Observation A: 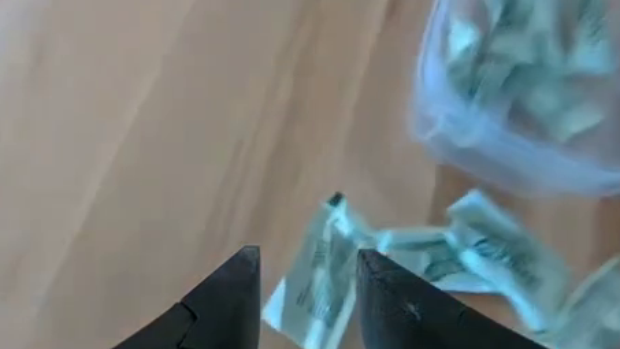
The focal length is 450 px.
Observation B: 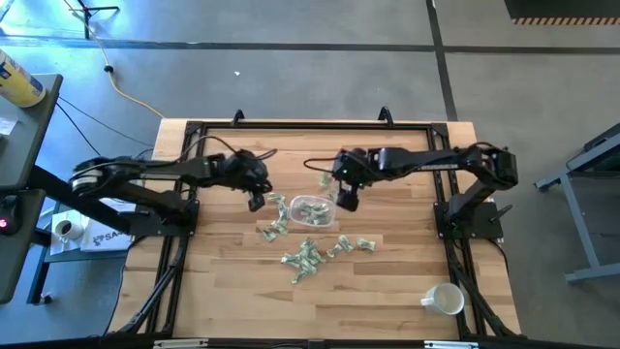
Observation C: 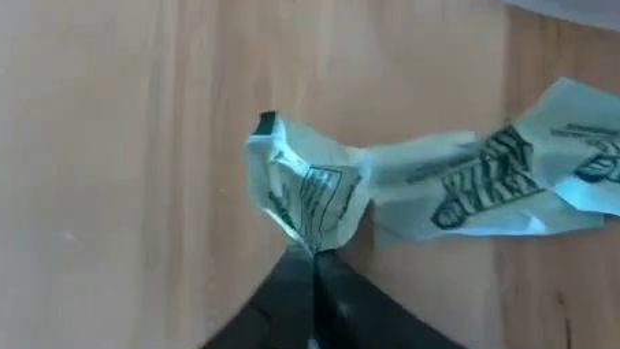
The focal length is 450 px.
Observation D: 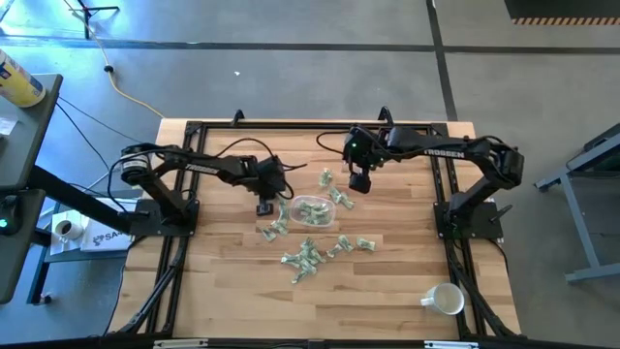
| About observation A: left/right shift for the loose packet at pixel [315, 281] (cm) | 0.6 to the right |
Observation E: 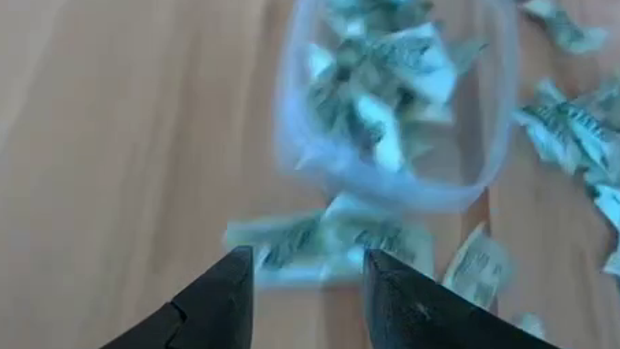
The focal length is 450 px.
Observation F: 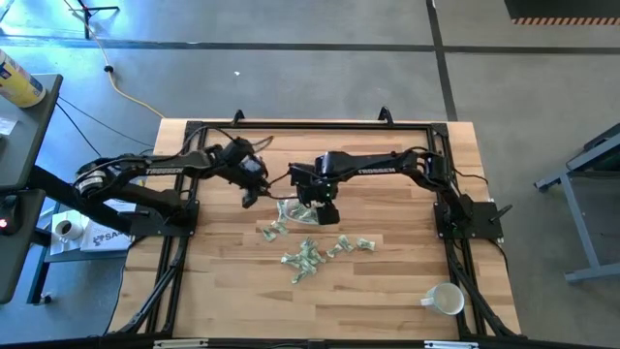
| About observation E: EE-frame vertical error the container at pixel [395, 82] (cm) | 3.5 up |
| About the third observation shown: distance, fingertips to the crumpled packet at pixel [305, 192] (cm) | 2.2 |
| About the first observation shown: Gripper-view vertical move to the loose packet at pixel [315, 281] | down |
